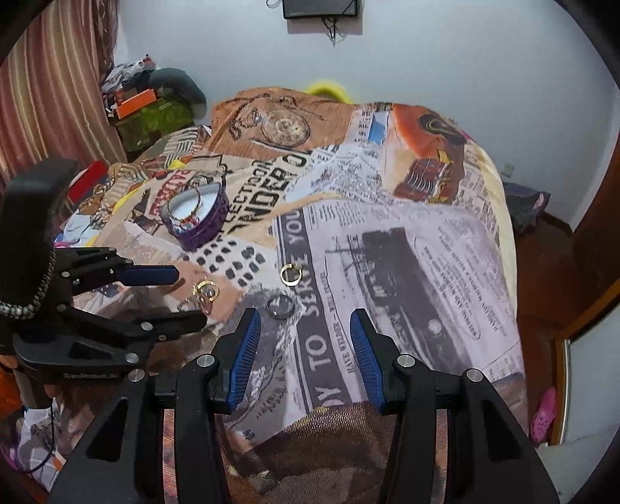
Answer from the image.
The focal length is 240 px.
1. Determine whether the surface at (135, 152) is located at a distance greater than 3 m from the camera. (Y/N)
N.
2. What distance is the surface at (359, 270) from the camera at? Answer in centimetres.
22.2 cm.
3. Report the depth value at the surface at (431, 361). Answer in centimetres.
15.2 cm.
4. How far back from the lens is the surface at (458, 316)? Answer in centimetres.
17.8 cm.
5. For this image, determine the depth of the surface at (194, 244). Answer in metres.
0.280 m.
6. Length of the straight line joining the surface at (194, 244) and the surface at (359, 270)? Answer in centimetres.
20.0 cm.
